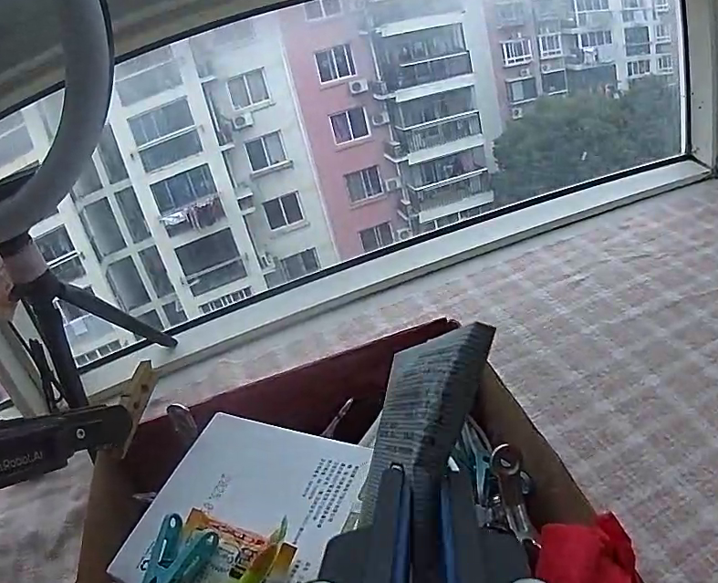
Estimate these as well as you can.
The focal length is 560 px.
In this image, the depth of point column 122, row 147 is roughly 49.9 cm.
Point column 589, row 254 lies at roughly 55.5 cm from the camera.
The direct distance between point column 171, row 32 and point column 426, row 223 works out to 34.0 cm.
